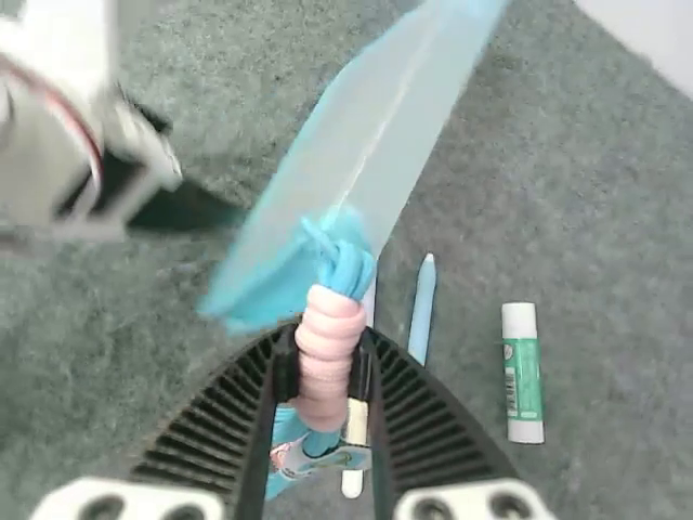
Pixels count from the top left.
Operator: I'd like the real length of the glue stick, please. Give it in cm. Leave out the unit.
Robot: 8.1
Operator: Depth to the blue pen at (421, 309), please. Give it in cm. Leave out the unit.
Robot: 29.6
